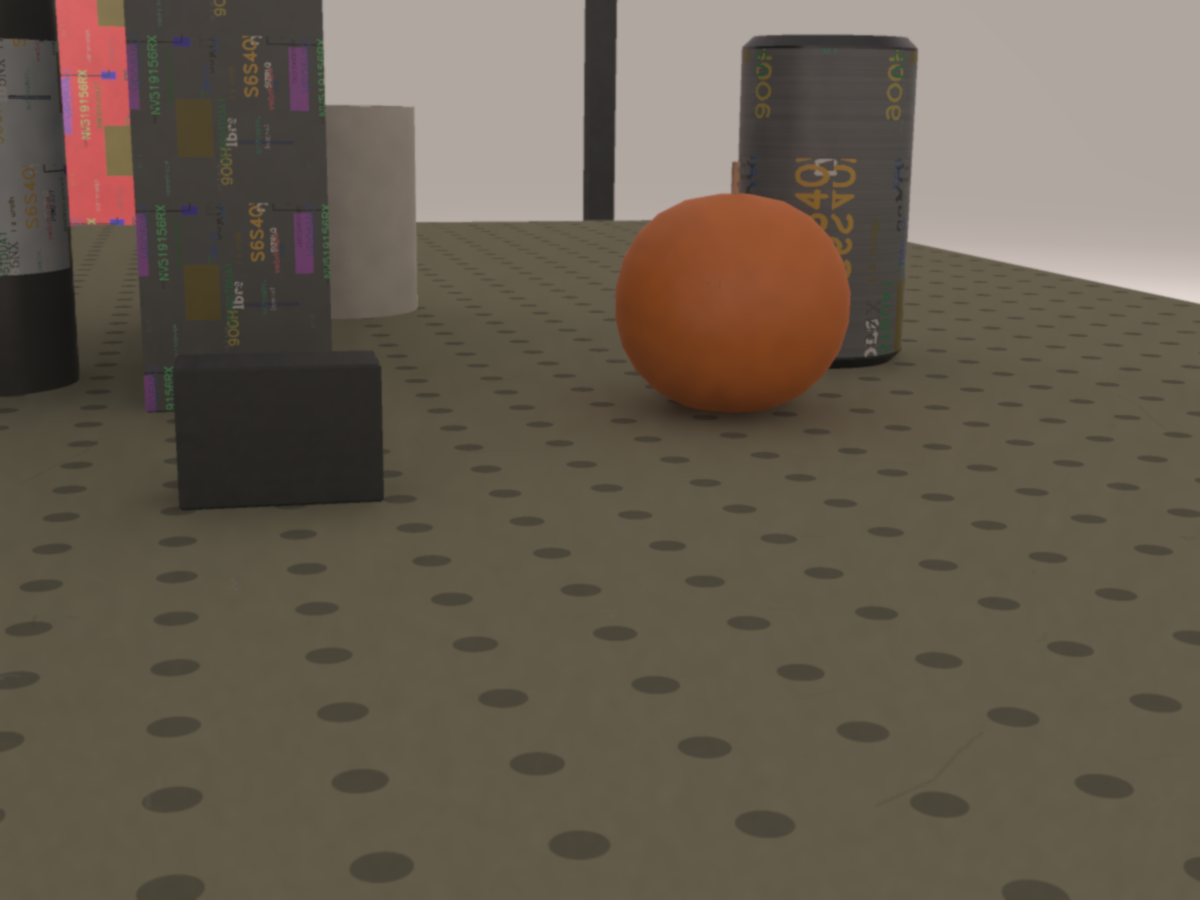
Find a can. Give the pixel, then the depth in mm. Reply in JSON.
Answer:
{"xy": [839, 161], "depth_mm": 562}

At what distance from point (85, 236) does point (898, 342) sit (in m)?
0.674

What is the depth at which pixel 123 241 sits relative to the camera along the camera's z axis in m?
1.035

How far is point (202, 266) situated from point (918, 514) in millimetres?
238

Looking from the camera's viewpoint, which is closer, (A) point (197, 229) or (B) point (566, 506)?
(B) point (566, 506)

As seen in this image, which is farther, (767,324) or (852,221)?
(852,221)

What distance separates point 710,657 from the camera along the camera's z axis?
282 mm

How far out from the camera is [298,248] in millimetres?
488

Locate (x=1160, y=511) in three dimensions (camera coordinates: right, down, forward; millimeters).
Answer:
(140, 15, 387)

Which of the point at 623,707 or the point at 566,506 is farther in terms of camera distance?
the point at 566,506

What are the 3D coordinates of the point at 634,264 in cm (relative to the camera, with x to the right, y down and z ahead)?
(1.1, -5.8, 48.1)

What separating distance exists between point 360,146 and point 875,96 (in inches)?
9.42

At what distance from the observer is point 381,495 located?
38.5 centimetres

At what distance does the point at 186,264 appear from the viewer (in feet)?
1.578

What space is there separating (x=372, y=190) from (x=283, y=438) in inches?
13.09

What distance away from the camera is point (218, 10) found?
1.532ft

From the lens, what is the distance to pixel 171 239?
47.8 centimetres

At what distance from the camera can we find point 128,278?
0.834m
